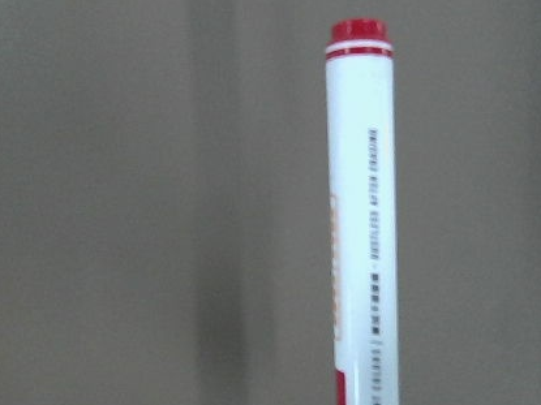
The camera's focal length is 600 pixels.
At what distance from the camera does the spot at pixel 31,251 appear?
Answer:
23.3cm
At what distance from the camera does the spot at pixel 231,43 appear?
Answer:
23.4cm
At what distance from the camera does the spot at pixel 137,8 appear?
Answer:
23.7cm
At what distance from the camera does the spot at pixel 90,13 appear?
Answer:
23.7cm
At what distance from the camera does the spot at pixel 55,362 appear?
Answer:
22.9cm
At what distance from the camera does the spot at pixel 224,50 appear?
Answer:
23.4cm
